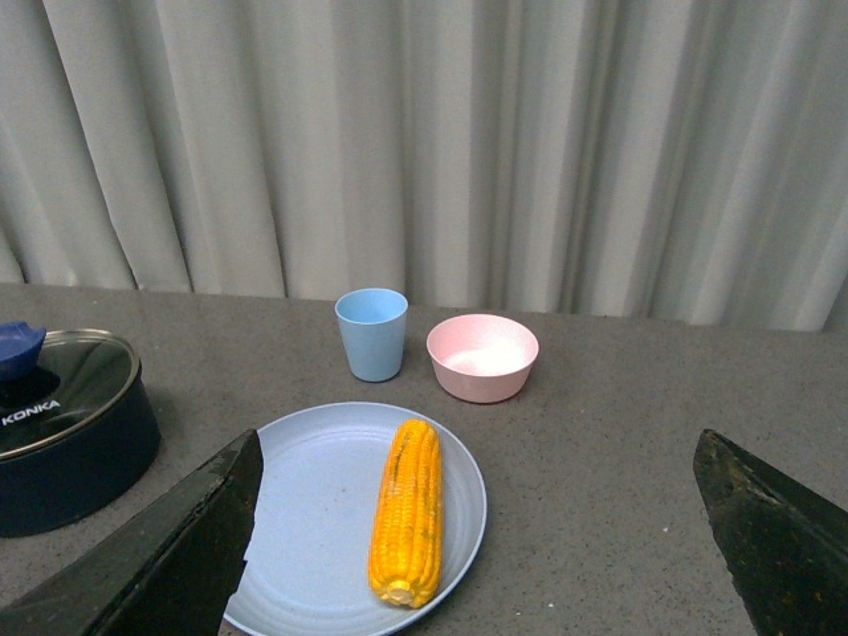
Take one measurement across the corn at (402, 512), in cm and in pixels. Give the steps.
Actual size ≈ 4.7 cm
Opposite edges: (376, 511), (441, 515)
Size in the image = √((441 - 376)² + (515 - 511)²) = 65 px
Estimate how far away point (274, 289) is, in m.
0.76
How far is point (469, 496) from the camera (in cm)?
41.6
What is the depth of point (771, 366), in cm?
60.1
